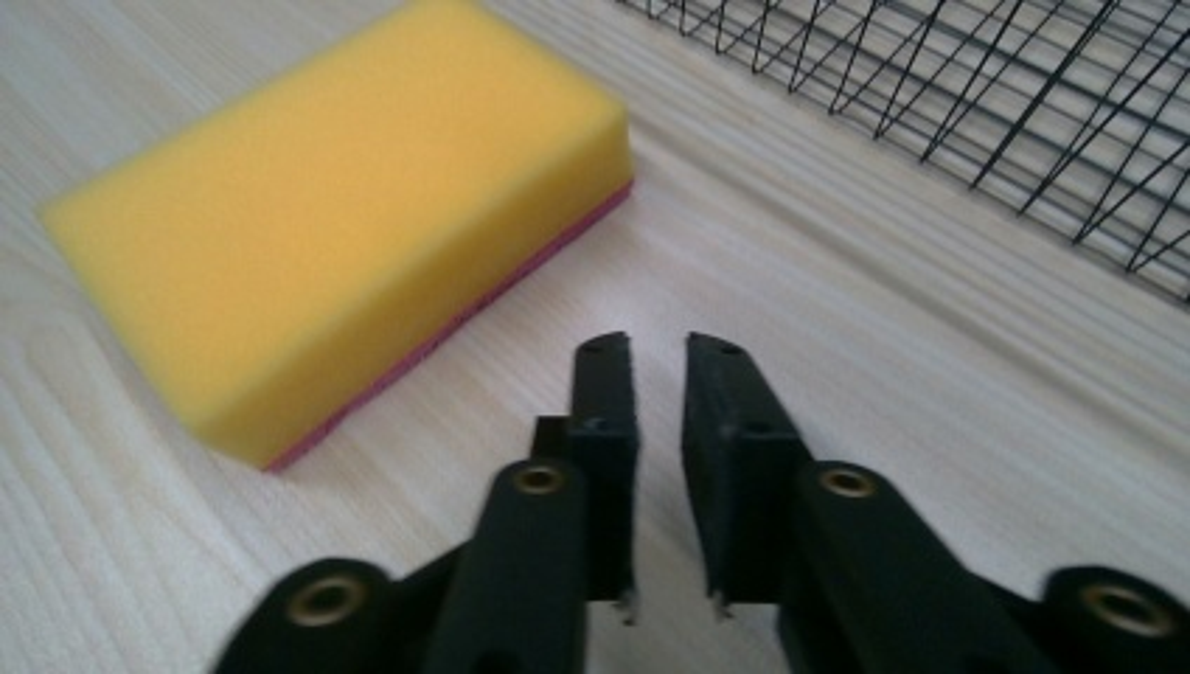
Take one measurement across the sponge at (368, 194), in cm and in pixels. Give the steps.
Actual span ≈ 10.6 cm
Opposite edges: (135, 356), (563, 61)
Span in the image = √((563 - 135)² + (356 - 61)²) = 520 px
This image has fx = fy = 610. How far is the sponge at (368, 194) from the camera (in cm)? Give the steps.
Distance = focal length · actual span / span in the image = 610 · 10.6 / 520 = 12.4 cm
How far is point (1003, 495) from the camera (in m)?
0.121
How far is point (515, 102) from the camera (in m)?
0.135
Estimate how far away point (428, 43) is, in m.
0.146
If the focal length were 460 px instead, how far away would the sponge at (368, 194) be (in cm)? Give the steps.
Distance = focal length · actual span / span in the image = 460 · 10.6 / 520 = 9.4 cm
